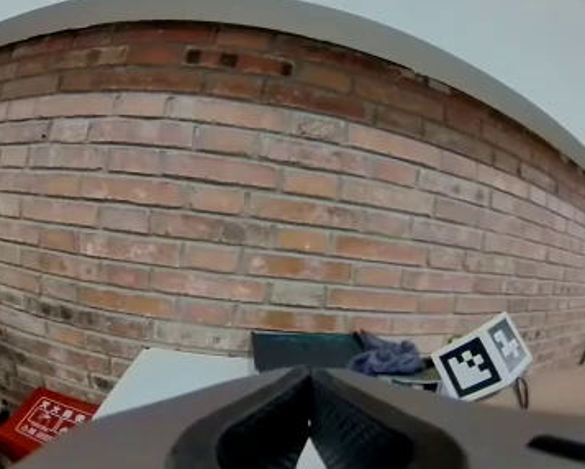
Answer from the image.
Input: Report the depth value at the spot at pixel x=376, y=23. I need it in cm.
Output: 34.2 centimeters
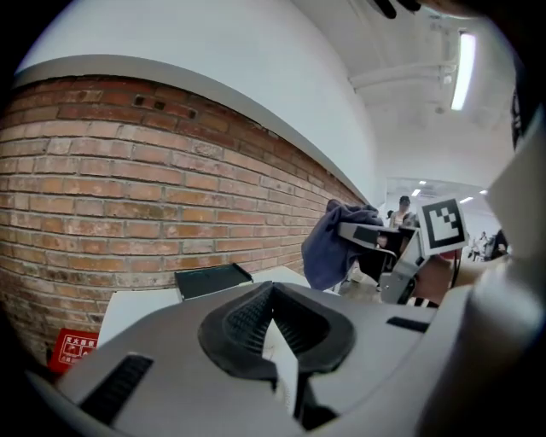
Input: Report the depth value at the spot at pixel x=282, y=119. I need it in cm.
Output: 42.3 centimeters
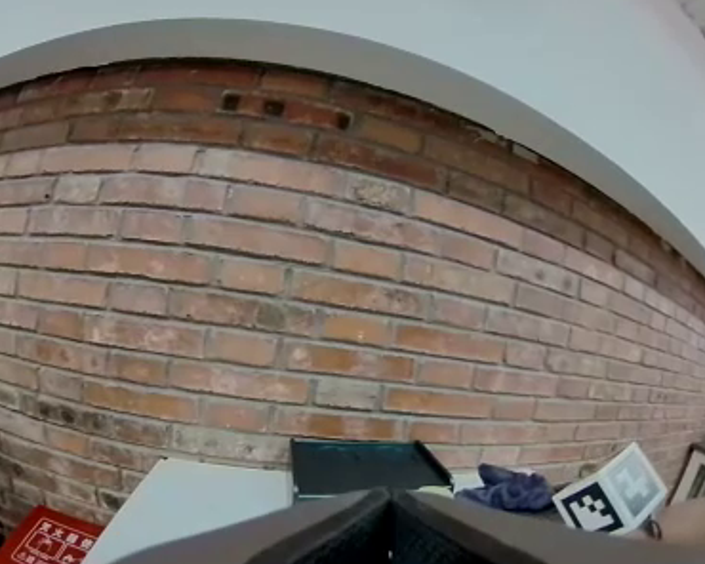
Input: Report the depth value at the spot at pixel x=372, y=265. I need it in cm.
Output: 48.9 centimeters
